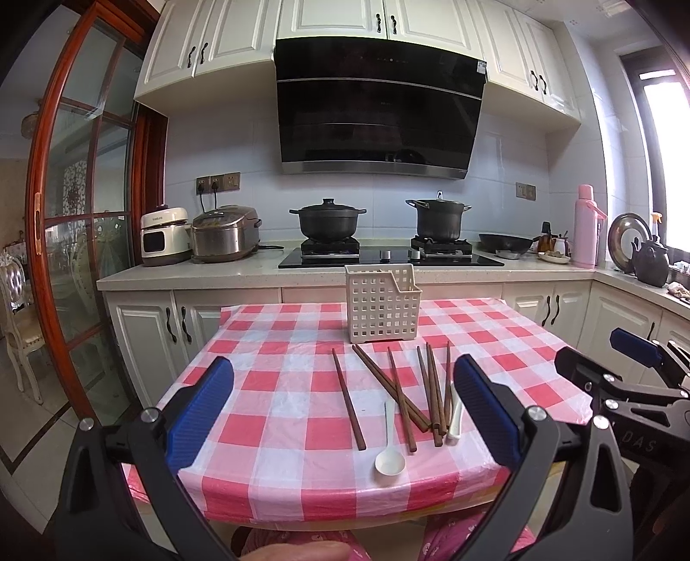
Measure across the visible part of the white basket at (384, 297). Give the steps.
True size ≈ 14.5 cm
Opposite edges: (347, 304), (420, 301)
Apparent size = √((420 − 347)² + (304 − 301)²) = 73 px
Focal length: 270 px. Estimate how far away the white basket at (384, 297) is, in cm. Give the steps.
Distance = focal length × true size / apparent size = 270 × 14.5 / 73 = 53.6 cm
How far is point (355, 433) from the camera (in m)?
0.293
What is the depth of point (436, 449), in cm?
25.5
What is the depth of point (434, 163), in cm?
113.3
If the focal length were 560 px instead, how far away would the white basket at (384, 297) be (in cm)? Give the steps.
Distance = focal length × true size / apparent size = 560 × 14.5 / 73 = 111.2 cm
